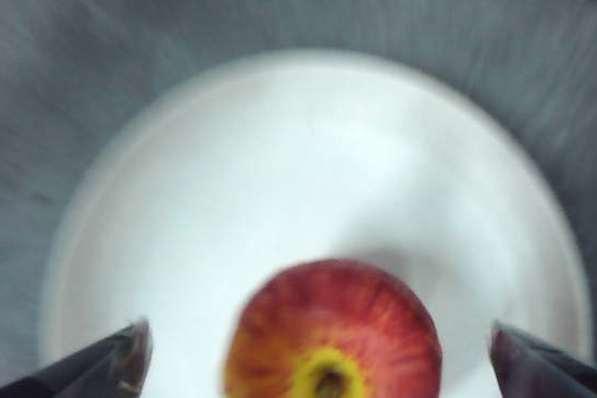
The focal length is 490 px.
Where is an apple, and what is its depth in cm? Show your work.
Pixel: (333, 365)
Endpoints: (225, 362), (439, 368)
Size in pixels = √((439 − 225)² + (368 − 362)²) = 214 px
True size ≈ 5.9 cm
Distance from the camera = focal length × true size ÷ size in pixels = 490 × 5.9 ÷ 214 = 13.5 cm
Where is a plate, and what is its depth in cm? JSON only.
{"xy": [283, 159], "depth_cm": 20.2}
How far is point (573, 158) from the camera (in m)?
0.192
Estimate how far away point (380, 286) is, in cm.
13.4
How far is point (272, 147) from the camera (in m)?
0.201
